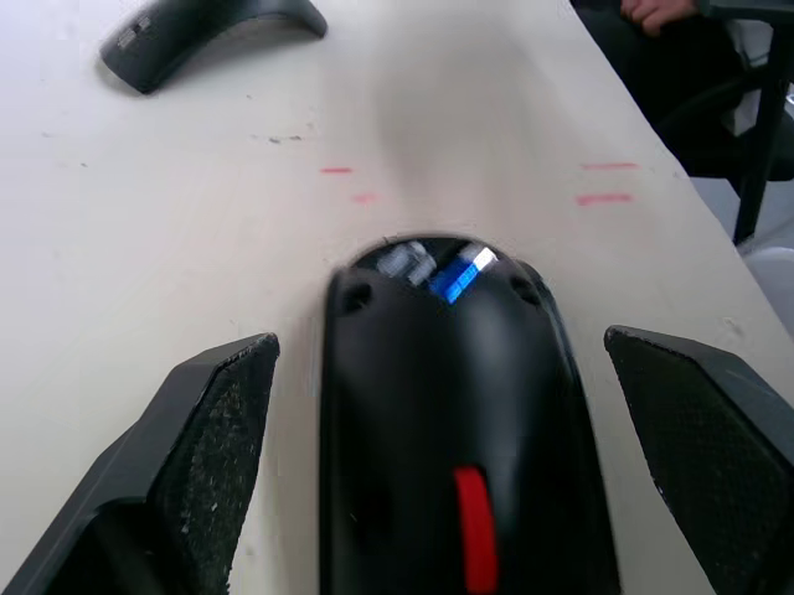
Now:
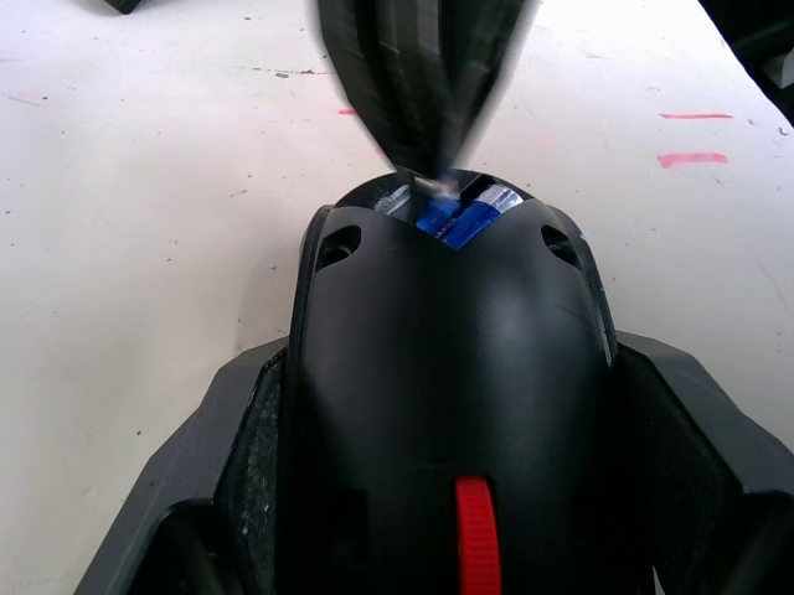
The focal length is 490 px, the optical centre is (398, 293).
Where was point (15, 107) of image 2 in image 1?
[59, 171]
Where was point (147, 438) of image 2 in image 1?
hidden
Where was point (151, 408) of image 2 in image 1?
hidden
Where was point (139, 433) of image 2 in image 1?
hidden
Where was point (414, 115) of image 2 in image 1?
moved
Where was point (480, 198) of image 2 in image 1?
moved
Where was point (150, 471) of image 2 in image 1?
on the gripper
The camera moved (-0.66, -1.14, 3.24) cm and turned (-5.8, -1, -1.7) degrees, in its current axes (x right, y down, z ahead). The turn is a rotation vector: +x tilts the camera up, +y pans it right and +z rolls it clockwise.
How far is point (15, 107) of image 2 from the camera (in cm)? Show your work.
In image 1: (59, 171)
Lens distortion: small
With the camera's turn undone = (59, 171) rotated by (5.8, 1, 1.7) degrees = (66, 108)
Disparity in x = 66 − 15 = 51 px
Pixels from centre = 66 − 398 = -332 px
Depth = (focal length × move right − pixels from centre × move ahead) ÷ disparity = (490 × (-0.66) − (-332) × 3.24) ÷ 51 = (-323.4 − (-1075.68)) ÷ 51 = 752.28 ÷ 51 = 14.8 cm
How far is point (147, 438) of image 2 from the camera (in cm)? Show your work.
In image 1: hidden, so can't triangulate
Depth ≈ 9.6 cm
